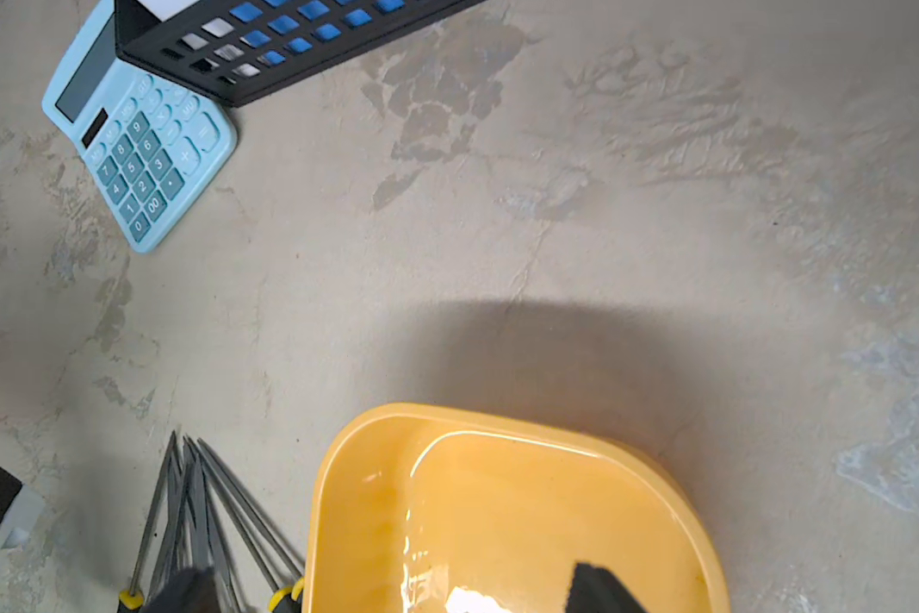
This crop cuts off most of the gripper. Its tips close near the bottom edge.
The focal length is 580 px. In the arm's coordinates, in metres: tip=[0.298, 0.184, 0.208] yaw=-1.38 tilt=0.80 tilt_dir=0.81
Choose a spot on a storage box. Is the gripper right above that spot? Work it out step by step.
Storage box: at (513, 506)
Where the gripper would land: (615, 463)
Error right in the image ≈ -0.048 m
Error up in the image ≈ -0.022 m
Image right, in the arm's axes = (cos(yaw), sin(yaw)) = (cos(-1.38), sin(-1.38)) = (0.190, -0.982)
Image up, in the arm's axes = (-sin(yaw), cos(yaw)) = (0.982, 0.190)
Move = error right × image right + error up × image up = -0.048 × (0.190, -0.982) + (-0.022) × (0.982, 0.190) = (-0.031, 0.043) m
New position = tip + move = (0.298, 0.184) + (-0.031, 0.043) = (0.267, 0.227) m
Distance to move = √((-0.031)² + 0.043²) = 0.053 m
Lined up (within 0.02 m)? 0.053 ≥ 0.02, so no
